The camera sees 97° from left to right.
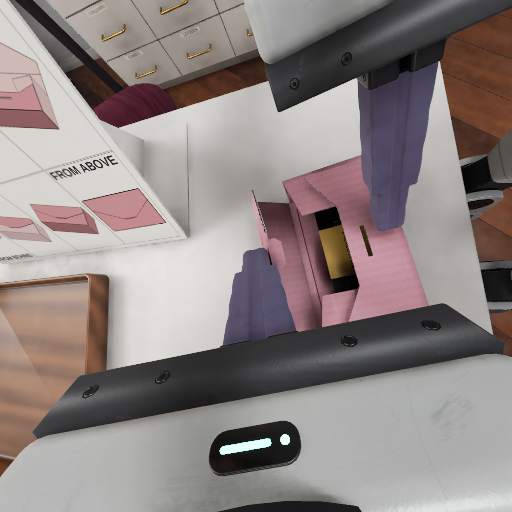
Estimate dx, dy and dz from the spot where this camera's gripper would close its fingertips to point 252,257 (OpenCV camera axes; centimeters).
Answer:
(-0.4, -0.4, -2.3)

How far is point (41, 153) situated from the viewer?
0.243 m

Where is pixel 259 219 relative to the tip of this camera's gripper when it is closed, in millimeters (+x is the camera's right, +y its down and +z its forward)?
(2, -40, 11)

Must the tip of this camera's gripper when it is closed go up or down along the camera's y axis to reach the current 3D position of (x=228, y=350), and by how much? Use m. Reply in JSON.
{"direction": "down", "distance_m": 0.027}

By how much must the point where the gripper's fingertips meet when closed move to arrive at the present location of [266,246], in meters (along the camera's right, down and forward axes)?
(0.008, -0.013, -0.005)

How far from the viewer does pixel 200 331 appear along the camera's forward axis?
1.034 ft

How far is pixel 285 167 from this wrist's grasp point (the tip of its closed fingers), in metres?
0.166

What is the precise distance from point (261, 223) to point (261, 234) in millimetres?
24

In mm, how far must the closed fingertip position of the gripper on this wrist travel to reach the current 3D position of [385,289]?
120

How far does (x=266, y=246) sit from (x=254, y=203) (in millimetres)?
61

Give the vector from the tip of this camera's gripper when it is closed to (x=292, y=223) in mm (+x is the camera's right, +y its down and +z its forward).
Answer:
(46, -47, 85)

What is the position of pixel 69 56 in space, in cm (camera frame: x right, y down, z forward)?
(-143.6, -153.6, 174.5)

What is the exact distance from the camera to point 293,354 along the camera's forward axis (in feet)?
0.223

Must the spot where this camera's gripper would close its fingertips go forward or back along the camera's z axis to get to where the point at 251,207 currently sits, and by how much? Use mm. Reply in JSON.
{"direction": "forward", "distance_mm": 108}

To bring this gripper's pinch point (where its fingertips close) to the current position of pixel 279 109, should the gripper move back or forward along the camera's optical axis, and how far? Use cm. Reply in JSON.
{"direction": "back", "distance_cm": 9.1}

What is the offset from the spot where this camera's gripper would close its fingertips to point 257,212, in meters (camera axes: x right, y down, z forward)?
(0.000, -0.048, 0.018)

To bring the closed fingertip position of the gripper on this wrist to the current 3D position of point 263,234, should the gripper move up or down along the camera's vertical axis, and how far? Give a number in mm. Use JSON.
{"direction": "up", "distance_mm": 25}

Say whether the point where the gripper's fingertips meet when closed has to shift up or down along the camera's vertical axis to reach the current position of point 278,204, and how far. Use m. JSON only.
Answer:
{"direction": "up", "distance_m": 0.071}

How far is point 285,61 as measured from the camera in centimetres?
10.2
